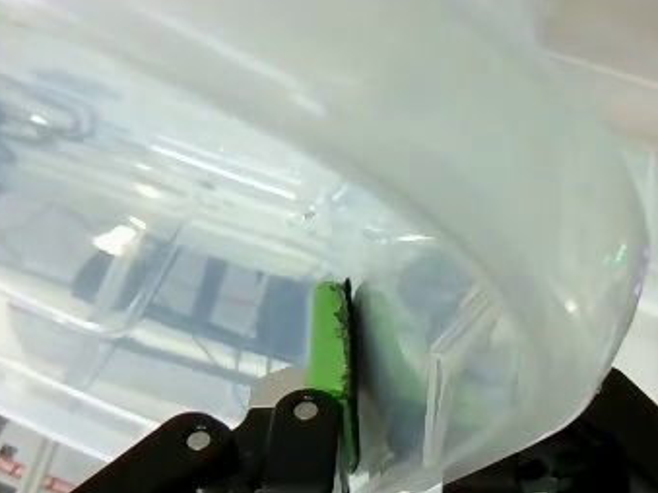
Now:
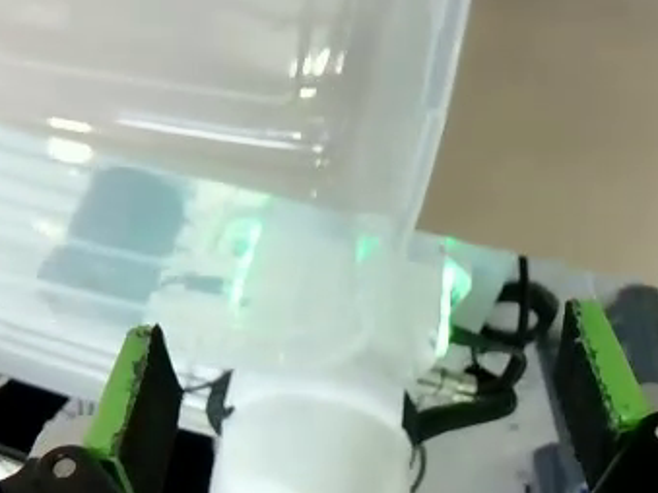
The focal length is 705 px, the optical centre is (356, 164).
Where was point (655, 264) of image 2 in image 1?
out of view
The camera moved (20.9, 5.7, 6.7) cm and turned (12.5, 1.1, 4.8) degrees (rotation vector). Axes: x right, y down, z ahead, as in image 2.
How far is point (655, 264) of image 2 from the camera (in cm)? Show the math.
Match in image 1: out of view, so can't triangulate
Depth by eye ≈ 33.5 cm
